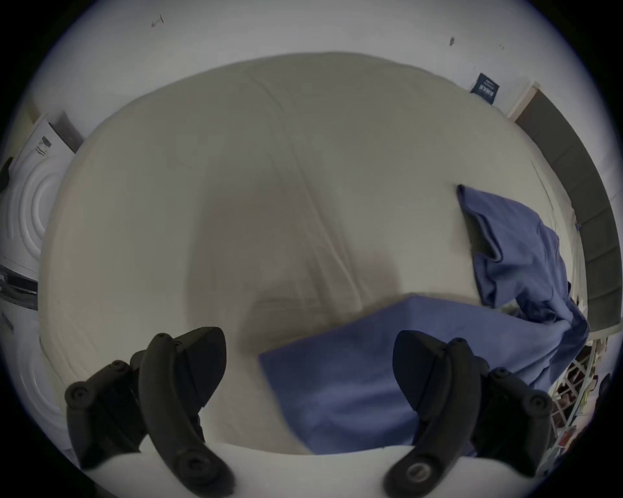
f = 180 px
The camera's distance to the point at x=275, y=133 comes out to 172 mm.
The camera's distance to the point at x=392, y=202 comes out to 148 mm.
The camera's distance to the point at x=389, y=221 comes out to 142 mm.
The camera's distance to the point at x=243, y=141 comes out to 168 mm.
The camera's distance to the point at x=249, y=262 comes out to 129 mm.
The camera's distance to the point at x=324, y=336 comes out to 113 mm.
